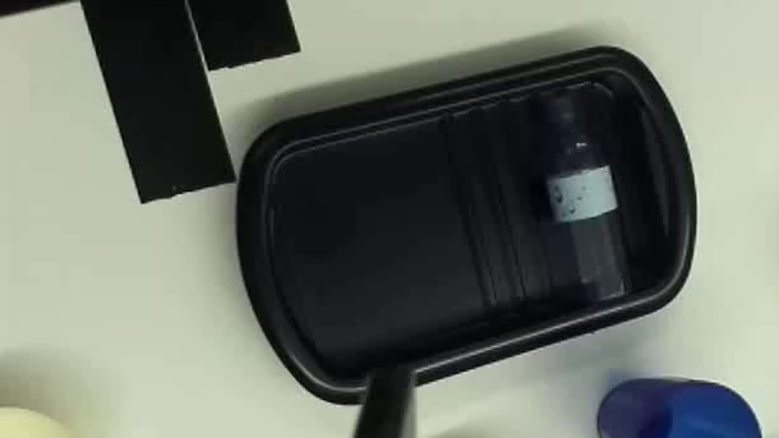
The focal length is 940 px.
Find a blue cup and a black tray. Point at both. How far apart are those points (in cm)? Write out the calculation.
Blue cup: at (680, 433), depth ≈ 49.2 cm
Black tray: at (391, 203), depth ≈ 51.9 cm
Gap across the image ≈ 19.7 cm
Depth gap = 51.9 - 49.2 = 2.7 cm
Distance = √(gap across the image² + depth gap²) = √(19.7² + 2.7²) = 19.9 cm
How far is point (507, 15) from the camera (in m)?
0.530
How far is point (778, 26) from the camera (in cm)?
57.4
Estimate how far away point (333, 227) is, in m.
0.512
